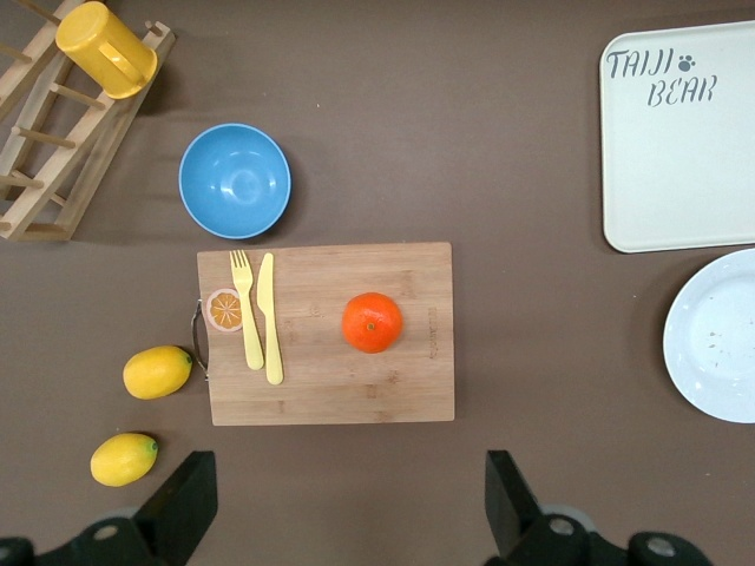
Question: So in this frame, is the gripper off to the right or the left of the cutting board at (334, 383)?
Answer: Right.

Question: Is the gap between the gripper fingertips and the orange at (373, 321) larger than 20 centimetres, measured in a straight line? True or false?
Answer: True.

